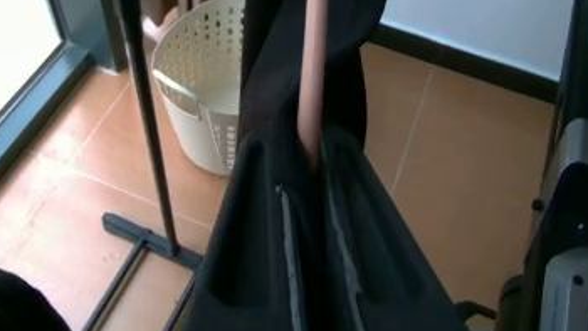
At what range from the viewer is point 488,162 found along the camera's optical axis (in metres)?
1.565

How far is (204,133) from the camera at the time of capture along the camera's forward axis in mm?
1252

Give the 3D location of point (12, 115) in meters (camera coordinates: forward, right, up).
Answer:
(1.423, -0.761, 0.136)

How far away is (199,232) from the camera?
1.345m

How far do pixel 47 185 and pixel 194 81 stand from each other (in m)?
0.471

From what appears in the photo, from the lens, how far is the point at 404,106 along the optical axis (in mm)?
1644

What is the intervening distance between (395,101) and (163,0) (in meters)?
0.749

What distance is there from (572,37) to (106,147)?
118.2 centimetres

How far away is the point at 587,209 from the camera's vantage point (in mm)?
481

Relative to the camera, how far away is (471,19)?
157.8 centimetres

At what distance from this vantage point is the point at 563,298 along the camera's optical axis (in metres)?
0.421

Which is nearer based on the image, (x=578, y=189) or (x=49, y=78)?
(x=578, y=189)

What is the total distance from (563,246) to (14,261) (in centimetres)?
119.8

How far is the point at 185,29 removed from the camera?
137.0 cm

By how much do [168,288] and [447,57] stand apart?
1.072 meters

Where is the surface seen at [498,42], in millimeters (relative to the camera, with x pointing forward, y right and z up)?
(1607, 581, 352)

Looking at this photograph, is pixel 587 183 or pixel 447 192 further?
pixel 447 192

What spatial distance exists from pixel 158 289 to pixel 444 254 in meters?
0.702

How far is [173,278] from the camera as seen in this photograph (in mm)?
1268

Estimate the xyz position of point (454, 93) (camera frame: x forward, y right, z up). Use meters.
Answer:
(1.695, 0.482, 0.219)

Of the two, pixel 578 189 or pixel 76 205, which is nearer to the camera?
pixel 578 189
